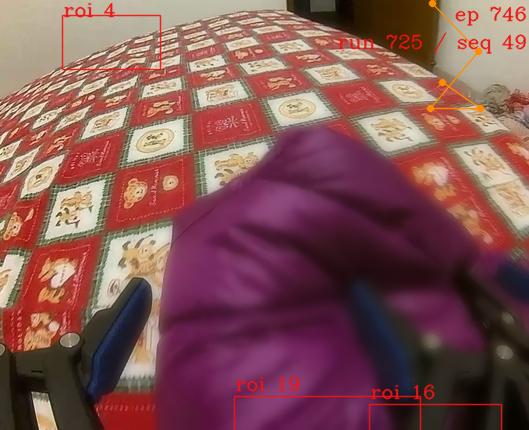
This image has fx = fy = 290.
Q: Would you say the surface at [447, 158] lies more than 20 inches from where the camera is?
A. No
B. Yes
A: A.
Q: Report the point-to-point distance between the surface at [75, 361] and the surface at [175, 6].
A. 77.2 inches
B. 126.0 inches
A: A.
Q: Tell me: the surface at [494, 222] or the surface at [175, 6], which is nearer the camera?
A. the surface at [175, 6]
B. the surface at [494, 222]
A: B.
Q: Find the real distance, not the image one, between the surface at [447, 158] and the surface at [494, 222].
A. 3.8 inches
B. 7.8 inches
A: A.
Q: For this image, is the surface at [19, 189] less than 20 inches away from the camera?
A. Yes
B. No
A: A.
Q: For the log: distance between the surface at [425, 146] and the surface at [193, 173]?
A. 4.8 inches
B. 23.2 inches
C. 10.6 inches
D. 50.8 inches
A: C.
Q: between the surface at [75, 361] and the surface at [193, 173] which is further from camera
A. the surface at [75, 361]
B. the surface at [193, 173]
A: B.
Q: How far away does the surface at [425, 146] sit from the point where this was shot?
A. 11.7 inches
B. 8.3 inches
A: A.
